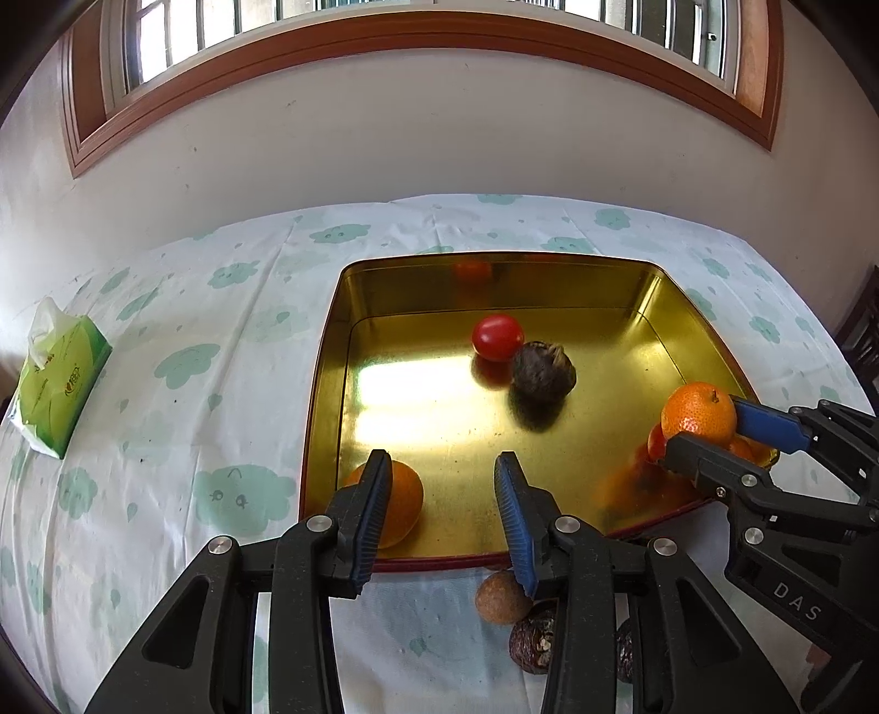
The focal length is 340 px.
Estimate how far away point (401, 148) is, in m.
0.443
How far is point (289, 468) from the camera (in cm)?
16.6
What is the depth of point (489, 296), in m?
0.238
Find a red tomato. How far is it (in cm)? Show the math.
Pixel: (499, 335)
Endpoints: (481, 356), (512, 318)
Apparent span = √((512 - 481)² + (356 - 318)²) = 49 px
True span ≈ 3.0 cm
Distance = focal length × true span / apparent span = 340 × 3.0 / 49 = 20.8 cm
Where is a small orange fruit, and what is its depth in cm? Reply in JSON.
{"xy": [697, 407], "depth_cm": 12.1}
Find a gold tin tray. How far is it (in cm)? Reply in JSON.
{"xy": [401, 383], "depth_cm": 20.3}
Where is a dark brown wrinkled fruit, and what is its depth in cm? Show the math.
Pixel: (544, 375)
Endpoints: (544, 342), (544, 402)
Apparent span = 402 - 342 = 60 px
True span ≈ 3.4 cm
Distance = focal length × true span / apparent span = 340 × 3.4 / 60 = 19.3 cm
